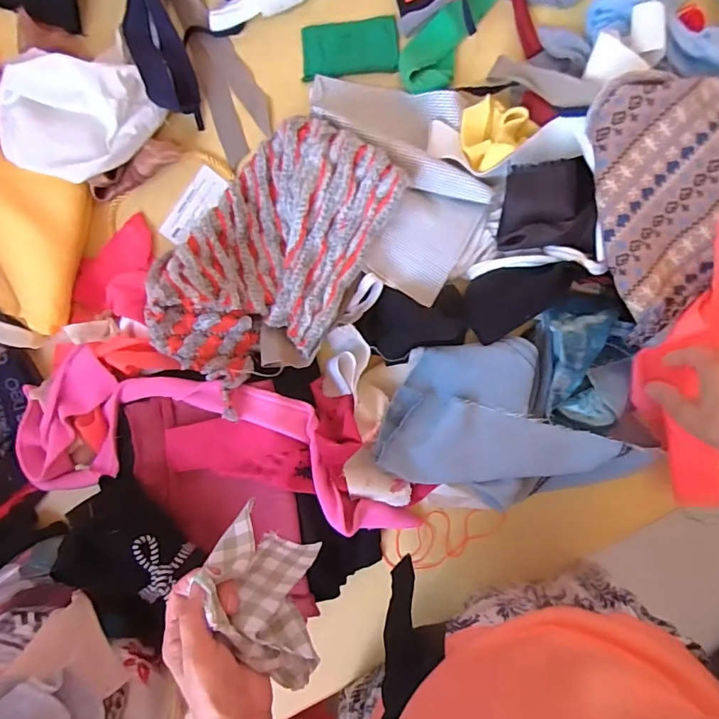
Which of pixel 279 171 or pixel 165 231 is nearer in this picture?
pixel 279 171

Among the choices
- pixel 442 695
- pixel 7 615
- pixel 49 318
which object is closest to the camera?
pixel 442 695

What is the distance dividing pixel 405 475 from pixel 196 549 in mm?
228

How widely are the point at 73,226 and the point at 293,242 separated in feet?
0.82

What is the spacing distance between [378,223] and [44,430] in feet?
1.42

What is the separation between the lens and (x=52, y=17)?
53.8 centimetres

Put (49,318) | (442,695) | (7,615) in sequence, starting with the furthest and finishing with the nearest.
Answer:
(49,318) → (7,615) → (442,695)

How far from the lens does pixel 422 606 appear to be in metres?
0.55

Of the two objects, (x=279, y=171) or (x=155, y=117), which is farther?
(x=155, y=117)

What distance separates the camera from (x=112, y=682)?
384 mm

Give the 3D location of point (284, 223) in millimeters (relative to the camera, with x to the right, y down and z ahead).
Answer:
(-74, -131, 482)

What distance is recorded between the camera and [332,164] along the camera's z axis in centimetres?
45.8

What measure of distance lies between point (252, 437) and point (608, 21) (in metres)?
0.54

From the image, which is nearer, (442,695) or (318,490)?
(442,695)

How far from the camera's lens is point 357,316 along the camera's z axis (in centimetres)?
50.7

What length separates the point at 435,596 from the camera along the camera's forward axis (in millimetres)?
554

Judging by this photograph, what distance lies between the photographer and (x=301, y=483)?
48.4 cm

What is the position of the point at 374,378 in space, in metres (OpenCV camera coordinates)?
(0.016, 0.023, 0.538)

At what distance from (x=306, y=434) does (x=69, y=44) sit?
19.43 inches

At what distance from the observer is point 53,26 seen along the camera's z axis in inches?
21.29

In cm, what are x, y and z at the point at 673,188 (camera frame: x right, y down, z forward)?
(28.6, -15.2, 45.4)

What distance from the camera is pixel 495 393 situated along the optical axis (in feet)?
1.58

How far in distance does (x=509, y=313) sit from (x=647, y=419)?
189mm
